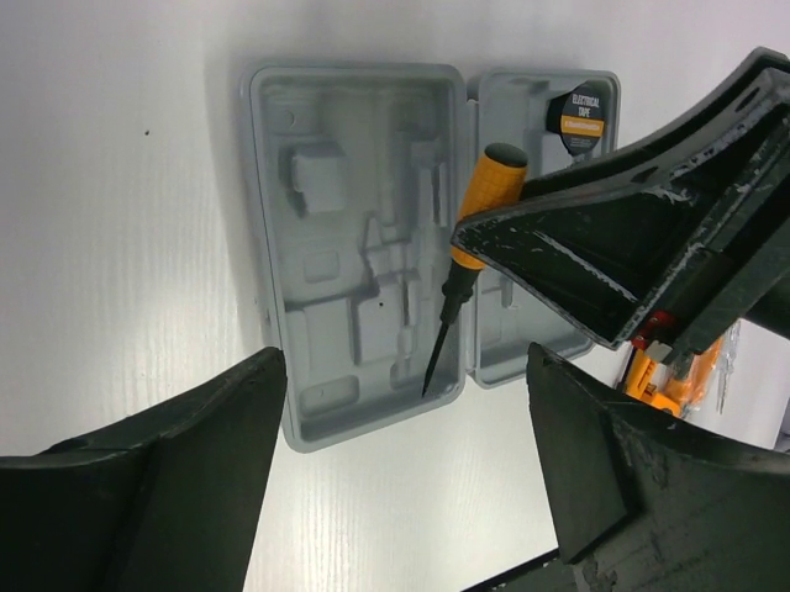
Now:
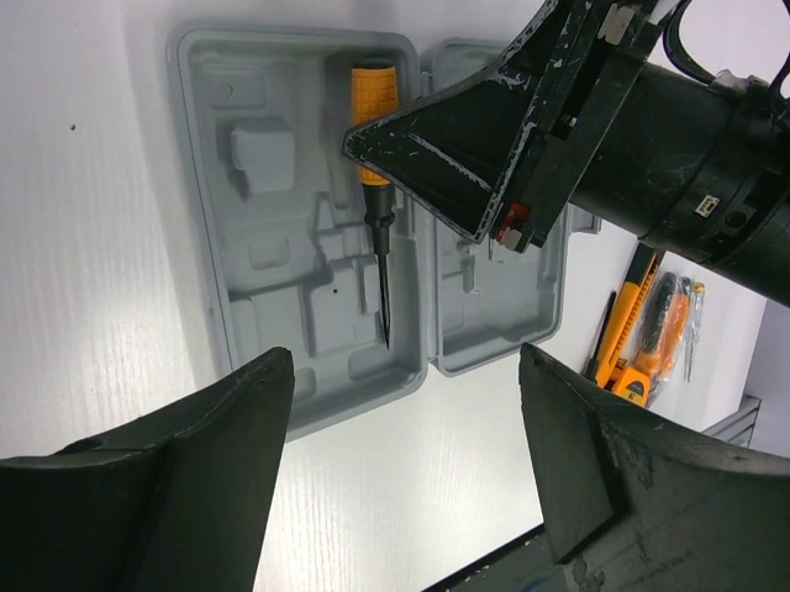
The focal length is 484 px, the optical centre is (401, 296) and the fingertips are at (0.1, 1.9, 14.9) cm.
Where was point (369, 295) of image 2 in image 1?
[412, 308]
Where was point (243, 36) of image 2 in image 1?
[308, 72]
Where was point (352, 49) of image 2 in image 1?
[403, 81]
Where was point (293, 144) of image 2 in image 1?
[346, 168]
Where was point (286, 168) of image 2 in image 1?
[341, 190]
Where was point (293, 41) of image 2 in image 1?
[352, 76]
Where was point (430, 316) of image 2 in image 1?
[469, 329]
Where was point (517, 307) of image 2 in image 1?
[553, 324]
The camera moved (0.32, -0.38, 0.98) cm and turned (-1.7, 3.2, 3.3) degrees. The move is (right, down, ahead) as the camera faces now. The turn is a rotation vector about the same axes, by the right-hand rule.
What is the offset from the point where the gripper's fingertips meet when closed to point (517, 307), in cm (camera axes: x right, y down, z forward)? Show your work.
Same point in image 1: (553, 324)
Lens distortion: small
Corrected for the turn = (553, 324) rotated by (1.7, -3.2, -3.3) degrees = (525, 301)
Disparity in x = 525 - 517 = 8 px, too small to triangulate
Depth by eye ~ 35.7 cm
Right of the camera = (x - centre x) * depth / focal length = (517 - 401) * 35.7 / 484 = 8.6 cm
Down from the camera = (y - centre y) * depth / focal length = (307 - 296) * 35.7 / 484 = 0.8 cm
From the fingertips = (right, down, depth) - fingertips = (8.6, 0.8, 35.7) - (0.1, 1.9, 14.9) = (8.5, -1.1, 20.8) cm
Is that point where the fingertips would close? no
